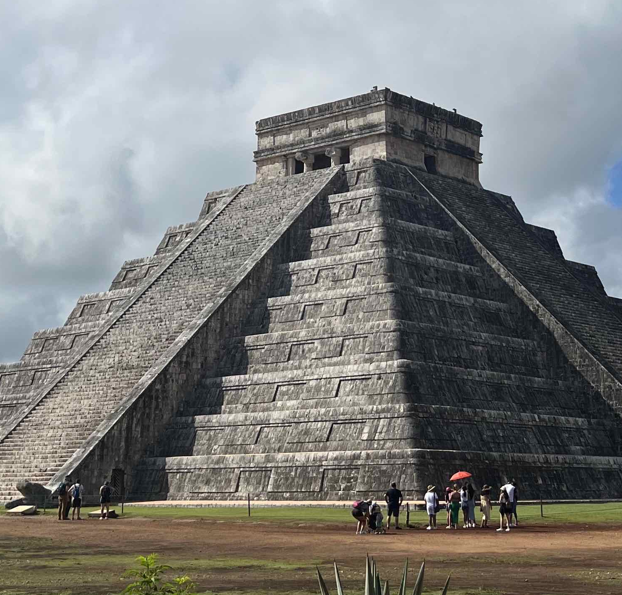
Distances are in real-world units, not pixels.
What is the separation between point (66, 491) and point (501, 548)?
39.3 feet

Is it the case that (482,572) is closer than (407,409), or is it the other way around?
(482,572)

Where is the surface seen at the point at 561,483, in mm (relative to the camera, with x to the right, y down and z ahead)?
(7030, 5215, 30865)

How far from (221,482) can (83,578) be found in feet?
60.1

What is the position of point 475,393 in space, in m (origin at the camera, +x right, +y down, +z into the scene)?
(4.77, 2.78, 32.18)

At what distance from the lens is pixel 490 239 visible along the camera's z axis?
41.3 m

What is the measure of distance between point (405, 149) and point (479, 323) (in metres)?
11.5

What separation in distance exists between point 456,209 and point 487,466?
1510 centimetres

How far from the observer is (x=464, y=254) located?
131 ft

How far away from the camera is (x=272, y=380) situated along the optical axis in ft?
110

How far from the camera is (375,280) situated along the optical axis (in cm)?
3484

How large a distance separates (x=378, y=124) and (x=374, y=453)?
1928cm

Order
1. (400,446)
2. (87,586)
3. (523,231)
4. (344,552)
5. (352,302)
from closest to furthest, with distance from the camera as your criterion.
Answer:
1. (87,586)
2. (344,552)
3. (400,446)
4. (352,302)
5. (523,231)

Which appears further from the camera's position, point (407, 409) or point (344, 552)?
point (407, 409)

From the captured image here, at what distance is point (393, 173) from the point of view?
42.9m

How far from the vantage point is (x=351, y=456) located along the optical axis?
29101mm

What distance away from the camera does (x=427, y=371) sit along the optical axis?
102 ft

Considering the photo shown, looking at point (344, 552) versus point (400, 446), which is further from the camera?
point (400, 446)

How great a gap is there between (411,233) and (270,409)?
360 inches

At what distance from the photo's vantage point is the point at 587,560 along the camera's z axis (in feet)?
51.0

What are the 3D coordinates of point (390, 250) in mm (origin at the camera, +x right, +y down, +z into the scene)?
(2546, -1489, 36054)

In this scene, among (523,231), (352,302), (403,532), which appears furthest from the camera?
(523,231)

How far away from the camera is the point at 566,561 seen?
604 inches
